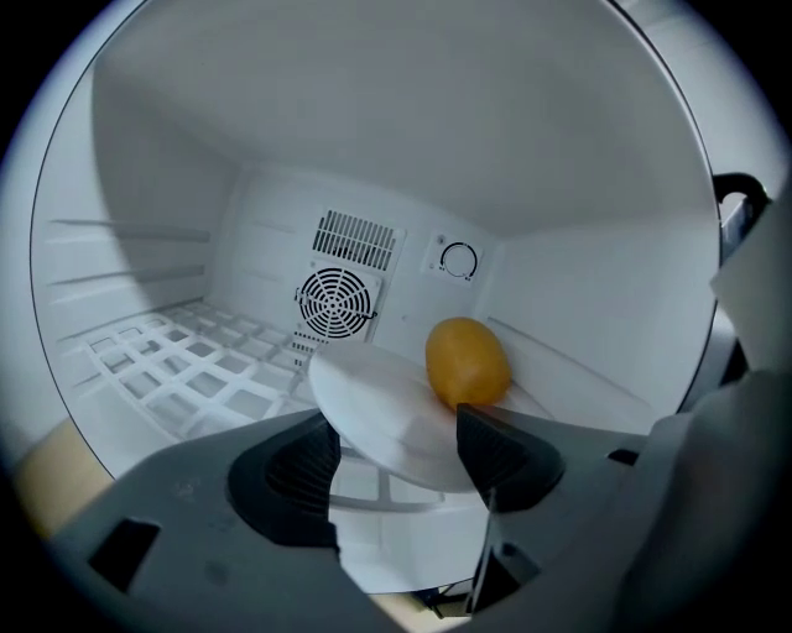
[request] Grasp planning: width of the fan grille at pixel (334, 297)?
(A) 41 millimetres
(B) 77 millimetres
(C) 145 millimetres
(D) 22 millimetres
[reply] B
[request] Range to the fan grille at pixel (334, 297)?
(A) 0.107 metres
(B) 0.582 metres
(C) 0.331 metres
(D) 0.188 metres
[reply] D
